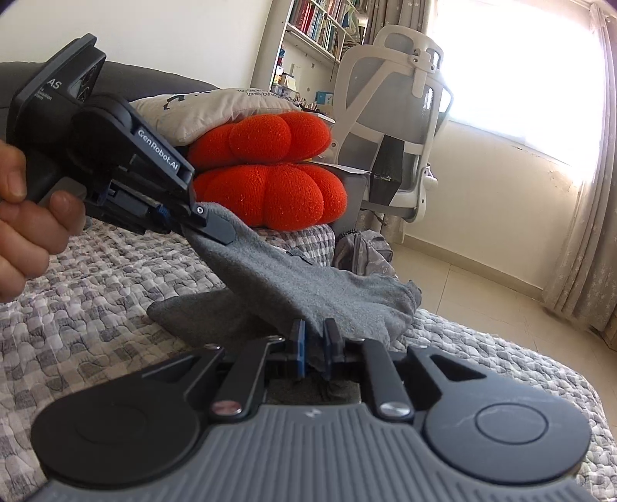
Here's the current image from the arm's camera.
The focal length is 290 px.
### Need depth of the quilted bed cover at (x=96, y=278) from the camera. Answer in meters. Answer in JSON.
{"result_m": 0.25}

### Less than 0.8 m from the camera: is that where the surface at (x=449, y=168) is? Answer in JSON.
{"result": false}

### Depth estimate for the surface at (x=504, y=152), please. Answer in meters. Answer in JSON.
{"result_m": 1.65}

### Which one is more distant from the lens: the surface at (x=275, y=34) or the surface at (x=450, y=132)? Answer in JSON.
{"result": "surface at (x=450, y=132)"}

### From this vantage point, how far off is the surface at (x=435, y=294)? Answer in meters. Answer in JSON.
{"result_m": 1.47}

